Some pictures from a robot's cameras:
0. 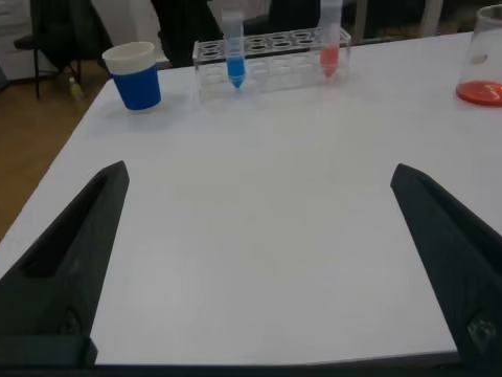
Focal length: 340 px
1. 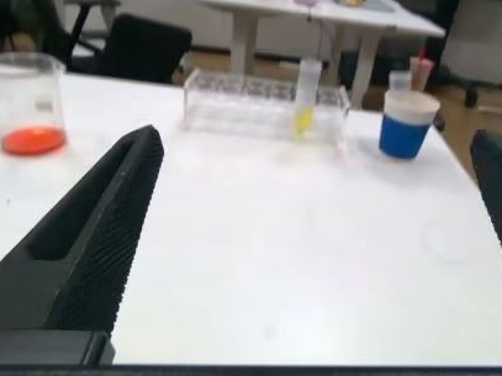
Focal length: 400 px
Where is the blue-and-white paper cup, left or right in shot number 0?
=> left
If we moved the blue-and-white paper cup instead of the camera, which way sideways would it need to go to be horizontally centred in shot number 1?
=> left
